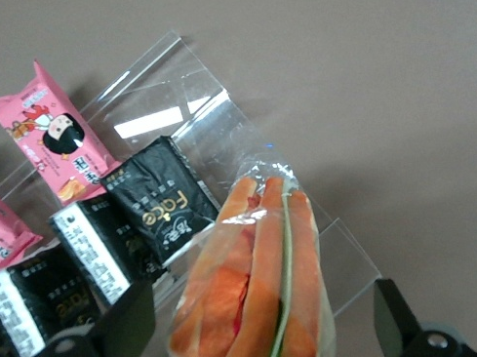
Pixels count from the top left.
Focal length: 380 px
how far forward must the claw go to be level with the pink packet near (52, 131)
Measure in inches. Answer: About 5.8 inches.
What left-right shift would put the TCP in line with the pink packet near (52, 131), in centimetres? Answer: Left by 18.1 centimetres.
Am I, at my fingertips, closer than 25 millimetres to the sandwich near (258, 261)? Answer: Yes.
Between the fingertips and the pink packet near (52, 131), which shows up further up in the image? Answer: The pink packet near (52, 131).
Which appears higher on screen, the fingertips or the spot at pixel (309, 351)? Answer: The fingertips.
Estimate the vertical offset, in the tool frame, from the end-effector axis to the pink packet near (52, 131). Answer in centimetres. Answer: Up by 5.3 centimetres.
